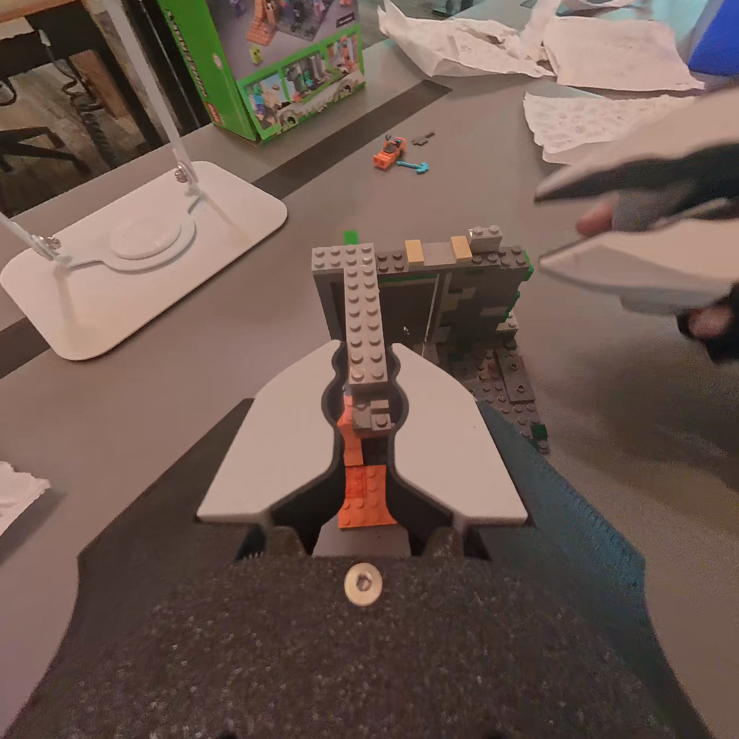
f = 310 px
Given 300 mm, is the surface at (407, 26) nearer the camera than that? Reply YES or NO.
NO.

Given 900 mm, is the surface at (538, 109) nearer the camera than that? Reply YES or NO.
YES.

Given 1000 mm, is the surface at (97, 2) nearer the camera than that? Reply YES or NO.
NO.

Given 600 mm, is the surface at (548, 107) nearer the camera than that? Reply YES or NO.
YES.

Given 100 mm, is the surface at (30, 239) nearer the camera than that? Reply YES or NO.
NO.

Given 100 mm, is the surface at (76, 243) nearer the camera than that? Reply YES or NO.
NO.

